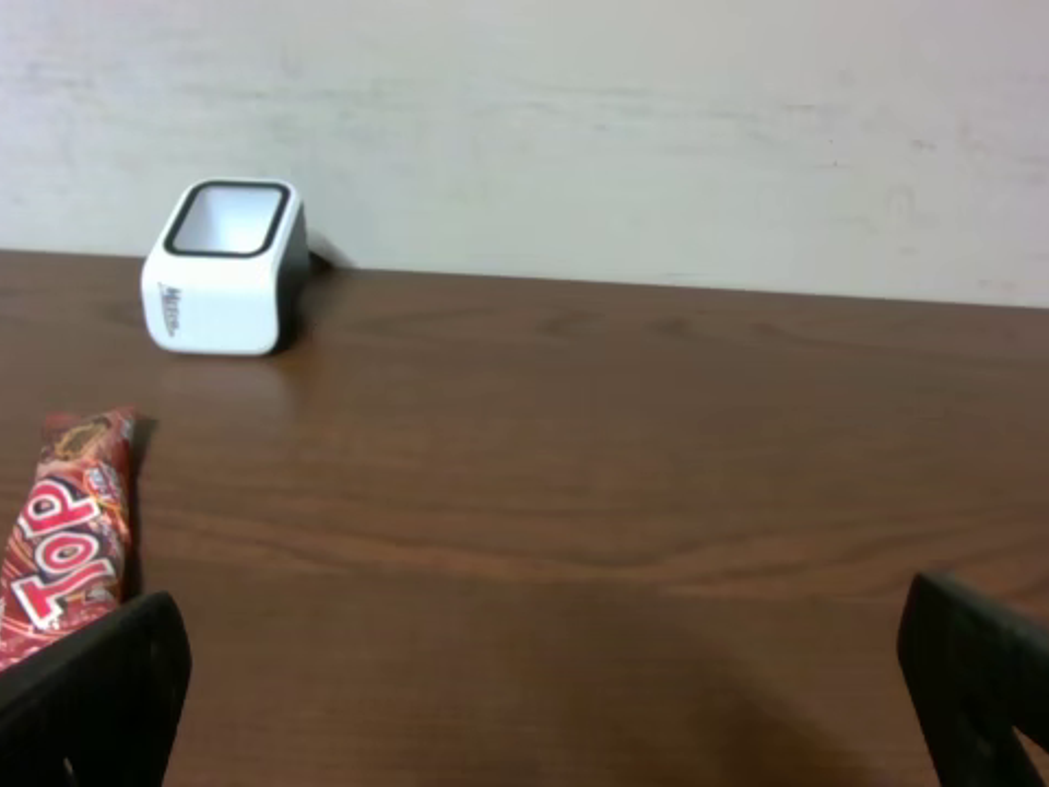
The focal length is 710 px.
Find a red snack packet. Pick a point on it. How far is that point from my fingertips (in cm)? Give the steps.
Where the fingertips would meet: pixel (527, 651), depth ~ 9.5 cm
Red snack packet: pixel (71, 538), depth ~ 30.3 cm
Forward = object depth - fingertip depth = 30.3 - 9.5 = 20.8 cm
Right of the fingertips ~ -19.7 cm
Down from the fingertips ~ 2.9 cm
Total distance = sqrt(forward**2 + right**2 + down**2) = sqrt(20.8**2 + (-19.7)**2 + 2.9**2) = 28.8 cm
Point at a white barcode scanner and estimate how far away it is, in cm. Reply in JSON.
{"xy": [232, 243], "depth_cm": 47.8}
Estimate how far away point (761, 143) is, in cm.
55.1
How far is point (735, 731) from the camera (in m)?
0.259
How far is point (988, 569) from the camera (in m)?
0.335
